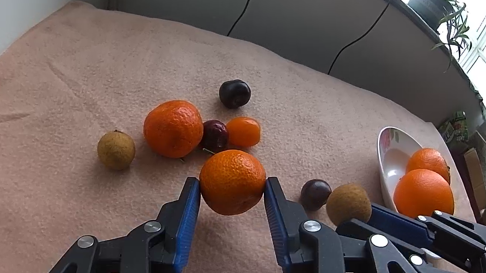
> If I tell a helper to swap the brown round fruit located at (116,148) with the bigger mandarin located at (231,177), in which direction would they carry the brown round fruit located at (116,148) across the image, right or left?
Right
> After rotating the picture half a turn, is the bigger mandarin located at (231,177) on the right or left of the brown round fruit located at (116,148)?
Left
